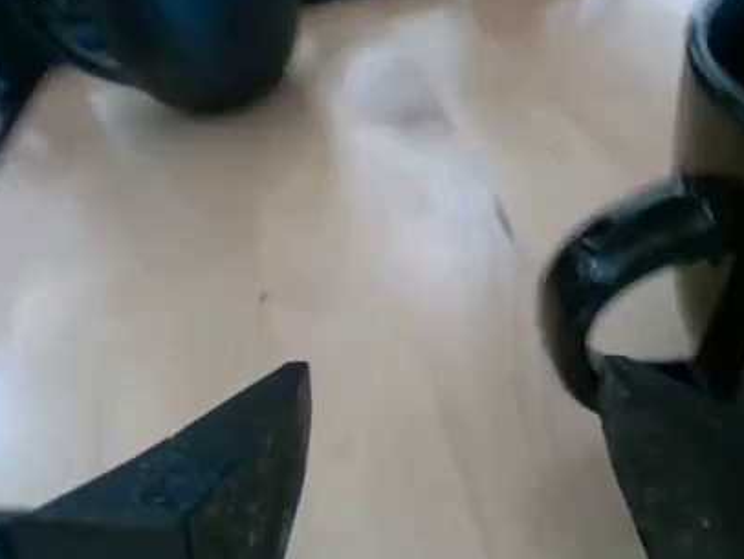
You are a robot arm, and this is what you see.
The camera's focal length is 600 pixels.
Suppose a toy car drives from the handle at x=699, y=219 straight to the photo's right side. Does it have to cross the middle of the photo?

No.

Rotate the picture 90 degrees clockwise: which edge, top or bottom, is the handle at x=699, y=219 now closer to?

Bottom.

